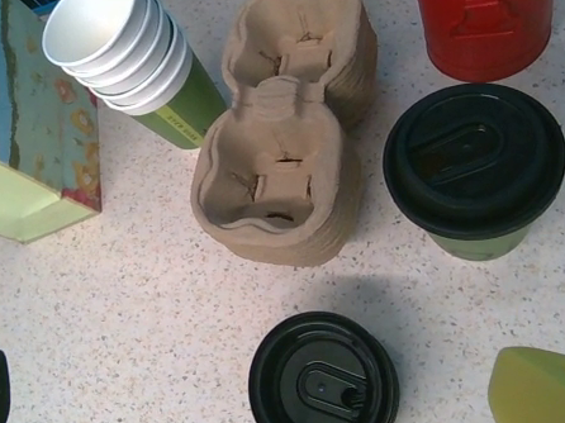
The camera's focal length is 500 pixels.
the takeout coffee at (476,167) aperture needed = 8.7 cm
